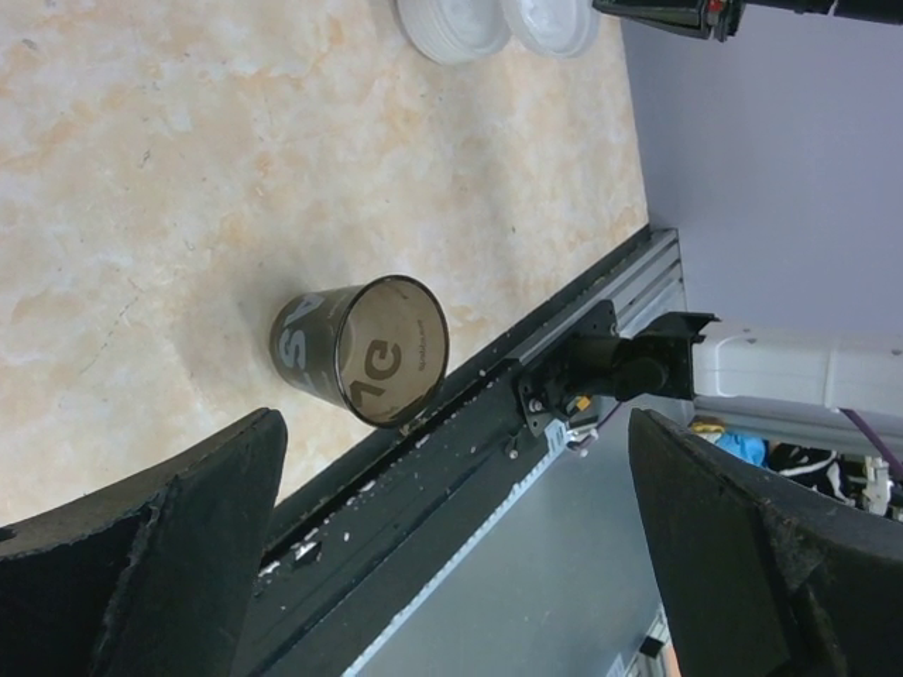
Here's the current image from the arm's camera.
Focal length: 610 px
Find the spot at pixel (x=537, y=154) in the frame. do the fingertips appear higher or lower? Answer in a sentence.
The fingertips are lower in the frame.

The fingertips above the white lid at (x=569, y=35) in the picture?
No.

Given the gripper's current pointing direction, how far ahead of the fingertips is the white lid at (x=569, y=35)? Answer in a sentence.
The along-axis distance from the fingertips to the white lid at (x=569, y=35) works out to 360 millimeters.

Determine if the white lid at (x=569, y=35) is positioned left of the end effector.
No.

